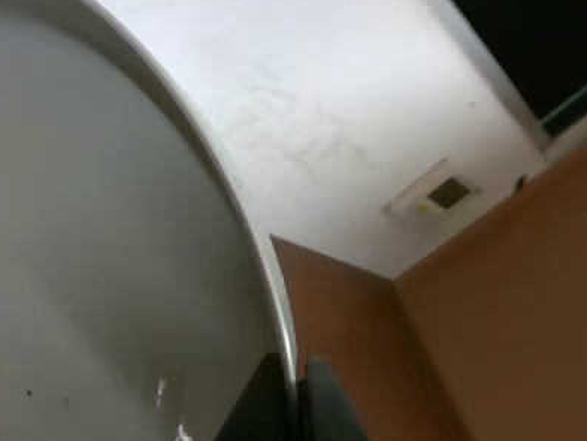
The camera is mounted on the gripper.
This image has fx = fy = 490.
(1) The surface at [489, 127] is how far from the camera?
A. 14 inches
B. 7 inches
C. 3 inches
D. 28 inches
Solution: D
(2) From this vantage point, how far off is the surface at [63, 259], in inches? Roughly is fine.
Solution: 5 inches.
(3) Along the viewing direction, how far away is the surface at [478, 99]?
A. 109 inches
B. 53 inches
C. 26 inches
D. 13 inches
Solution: C
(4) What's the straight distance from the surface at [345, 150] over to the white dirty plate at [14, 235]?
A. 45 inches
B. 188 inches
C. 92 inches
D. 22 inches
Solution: D
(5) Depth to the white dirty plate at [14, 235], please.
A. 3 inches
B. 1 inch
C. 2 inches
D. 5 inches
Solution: D
